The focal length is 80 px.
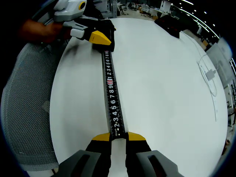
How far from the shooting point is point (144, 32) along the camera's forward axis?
0.24m

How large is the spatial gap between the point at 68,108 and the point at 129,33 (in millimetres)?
314

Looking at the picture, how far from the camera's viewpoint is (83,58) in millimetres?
187

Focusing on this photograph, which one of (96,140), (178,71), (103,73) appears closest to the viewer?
(96,140)

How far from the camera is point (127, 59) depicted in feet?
0.59

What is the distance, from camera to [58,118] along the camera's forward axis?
0.424 feet

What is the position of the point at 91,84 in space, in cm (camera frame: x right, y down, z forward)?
(-5.9, -1.9, 15.7)

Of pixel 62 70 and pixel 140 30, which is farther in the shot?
pixel 140 30

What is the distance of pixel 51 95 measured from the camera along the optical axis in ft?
0.48

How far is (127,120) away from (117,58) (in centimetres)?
14.8

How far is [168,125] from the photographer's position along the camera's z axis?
12.8 centimetres

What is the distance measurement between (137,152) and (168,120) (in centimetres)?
11.2

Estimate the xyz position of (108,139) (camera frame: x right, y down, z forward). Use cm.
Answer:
(-1.3, 5.4, 8.1)

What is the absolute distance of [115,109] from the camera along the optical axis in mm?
118

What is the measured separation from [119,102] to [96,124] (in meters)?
0.06

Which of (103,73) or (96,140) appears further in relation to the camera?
(103,73)

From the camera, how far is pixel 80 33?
120mm

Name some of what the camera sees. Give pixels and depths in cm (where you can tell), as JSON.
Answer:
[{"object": "case", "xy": [106, 26], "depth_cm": 14.1}, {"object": "numbered blade", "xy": [111, 92], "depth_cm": 13.0}, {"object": "mesh chair", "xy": [25, 111]}]
